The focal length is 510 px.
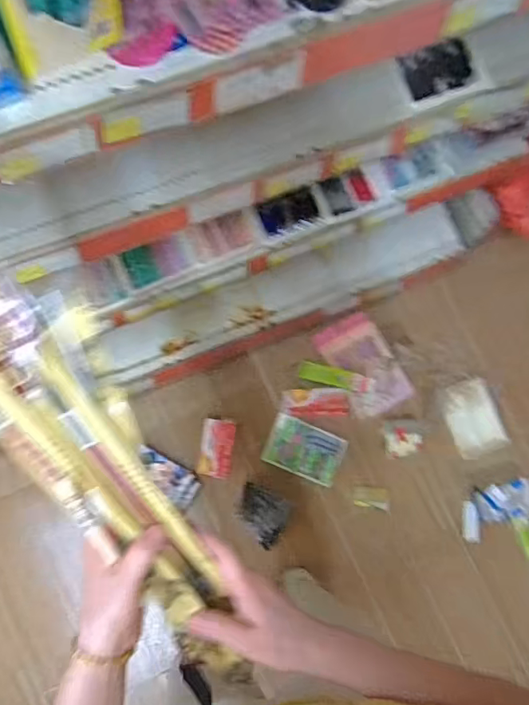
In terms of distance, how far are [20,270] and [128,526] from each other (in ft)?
1.641

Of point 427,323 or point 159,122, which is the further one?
point 427,323

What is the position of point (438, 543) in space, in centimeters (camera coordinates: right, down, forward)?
(49.5, 55.9, 141.3)

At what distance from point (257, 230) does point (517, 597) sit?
48.44 inches

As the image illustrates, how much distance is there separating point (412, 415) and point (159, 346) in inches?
28.32

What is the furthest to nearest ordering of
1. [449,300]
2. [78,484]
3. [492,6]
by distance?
[449,300], [492,6], [78,484]

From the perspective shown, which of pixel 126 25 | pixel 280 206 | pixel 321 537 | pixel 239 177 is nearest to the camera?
pixel 126 25

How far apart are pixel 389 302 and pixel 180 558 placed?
4.458ft

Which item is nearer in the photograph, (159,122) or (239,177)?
(159,122)

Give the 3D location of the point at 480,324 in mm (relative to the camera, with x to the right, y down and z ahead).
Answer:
(632, -52, 1638)

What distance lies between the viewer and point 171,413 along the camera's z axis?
1426 mm

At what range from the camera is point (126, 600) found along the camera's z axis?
1.158ft

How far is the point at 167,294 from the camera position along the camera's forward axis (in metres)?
1.065

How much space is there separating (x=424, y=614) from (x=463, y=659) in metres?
0.166

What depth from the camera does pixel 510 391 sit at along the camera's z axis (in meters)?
1.624

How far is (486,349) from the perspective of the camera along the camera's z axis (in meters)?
1.644

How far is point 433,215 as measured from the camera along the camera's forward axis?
1531 mm

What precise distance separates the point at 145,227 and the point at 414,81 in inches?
17.81

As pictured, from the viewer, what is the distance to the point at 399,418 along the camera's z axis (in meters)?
1.458

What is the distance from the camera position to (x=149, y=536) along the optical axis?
37.0cm

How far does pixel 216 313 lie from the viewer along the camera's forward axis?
137.5cm

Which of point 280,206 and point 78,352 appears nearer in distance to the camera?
point 78,352

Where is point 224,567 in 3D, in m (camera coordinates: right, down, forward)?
(-0.033, 0.178, 0.386)
